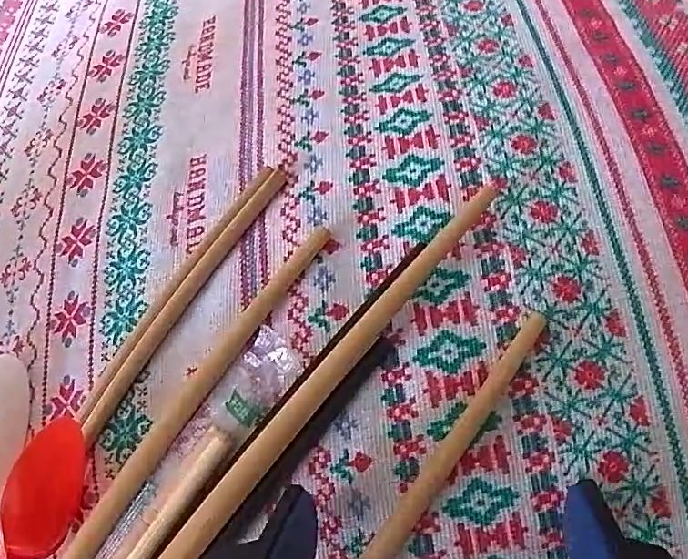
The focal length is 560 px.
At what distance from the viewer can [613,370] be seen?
0.386 feet

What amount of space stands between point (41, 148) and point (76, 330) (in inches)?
3.61

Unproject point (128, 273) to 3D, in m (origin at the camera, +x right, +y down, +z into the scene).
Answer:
(-0.068, -0.003, 0.167)

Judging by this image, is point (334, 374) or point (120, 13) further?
point (120, 13)

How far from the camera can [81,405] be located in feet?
0.499

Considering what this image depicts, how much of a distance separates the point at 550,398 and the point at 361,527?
0.174ft

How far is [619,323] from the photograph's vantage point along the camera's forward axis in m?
0.122

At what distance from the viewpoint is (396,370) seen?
0.434ft

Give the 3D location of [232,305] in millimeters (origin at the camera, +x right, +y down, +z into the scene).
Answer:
(-31, 6, 151)

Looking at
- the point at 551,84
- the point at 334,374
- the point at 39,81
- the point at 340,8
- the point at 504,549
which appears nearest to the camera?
the point at 504,549

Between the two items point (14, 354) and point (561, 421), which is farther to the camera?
point (14, 354)

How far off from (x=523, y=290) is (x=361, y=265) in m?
0.042

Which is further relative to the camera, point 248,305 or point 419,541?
point 248,305

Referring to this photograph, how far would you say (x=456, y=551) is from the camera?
0.366 feet

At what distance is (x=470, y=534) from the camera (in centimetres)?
11.2

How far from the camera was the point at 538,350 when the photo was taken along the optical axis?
4.88 inches

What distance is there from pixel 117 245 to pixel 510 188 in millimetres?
122

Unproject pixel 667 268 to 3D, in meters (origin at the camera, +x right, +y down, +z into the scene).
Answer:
(0.079, -0.005, 0.123)

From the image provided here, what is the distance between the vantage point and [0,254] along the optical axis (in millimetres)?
191

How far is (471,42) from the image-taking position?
169 millimetres

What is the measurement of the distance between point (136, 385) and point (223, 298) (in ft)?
0.117

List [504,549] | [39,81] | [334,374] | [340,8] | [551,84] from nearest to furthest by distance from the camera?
[504,549], [334,374], [551,84], [340,8], [39,81]

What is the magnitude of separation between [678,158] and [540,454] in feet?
0.297
